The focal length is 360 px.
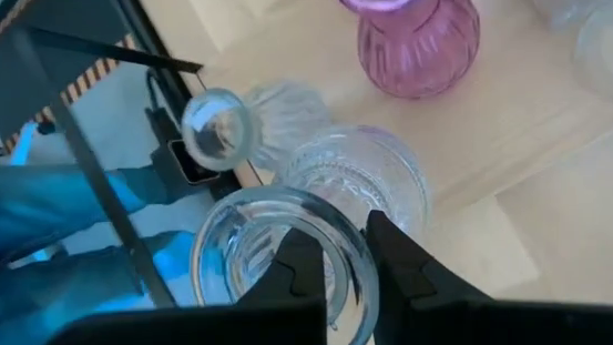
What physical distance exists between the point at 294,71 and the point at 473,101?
0.407 feet

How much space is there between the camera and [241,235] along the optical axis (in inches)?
3.94

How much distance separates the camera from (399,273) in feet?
0.226

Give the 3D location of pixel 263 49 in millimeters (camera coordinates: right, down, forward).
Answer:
(-32, -92, 271)

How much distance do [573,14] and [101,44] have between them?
0.270 metres

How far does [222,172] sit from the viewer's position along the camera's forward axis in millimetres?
333

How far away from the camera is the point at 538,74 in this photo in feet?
0.684

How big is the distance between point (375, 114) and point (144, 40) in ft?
0.830

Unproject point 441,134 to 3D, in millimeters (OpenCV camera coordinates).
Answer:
(88, -24, 233)

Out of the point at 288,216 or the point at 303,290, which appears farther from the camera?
the point at 288,216

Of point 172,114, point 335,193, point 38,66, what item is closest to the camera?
point 335,193

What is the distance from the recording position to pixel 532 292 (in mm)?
271

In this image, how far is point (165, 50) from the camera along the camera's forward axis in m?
0.359

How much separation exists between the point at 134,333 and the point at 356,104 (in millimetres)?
230

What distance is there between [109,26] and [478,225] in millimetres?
404

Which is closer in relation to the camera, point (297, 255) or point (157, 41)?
point (297, 255)

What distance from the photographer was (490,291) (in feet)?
0.926

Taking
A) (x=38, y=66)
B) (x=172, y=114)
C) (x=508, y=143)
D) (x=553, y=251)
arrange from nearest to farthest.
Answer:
(x=38, y=66)
(x=508, y=143)
(x=553, y=251)
(x=172, y=114)

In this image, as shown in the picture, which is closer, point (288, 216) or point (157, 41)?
point (288, 216)

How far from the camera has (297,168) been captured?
0.134 metres

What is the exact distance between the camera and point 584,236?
252mm

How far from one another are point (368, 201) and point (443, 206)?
131 millimetres

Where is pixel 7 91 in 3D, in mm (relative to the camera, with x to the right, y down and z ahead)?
(-1456, -394, 1763)
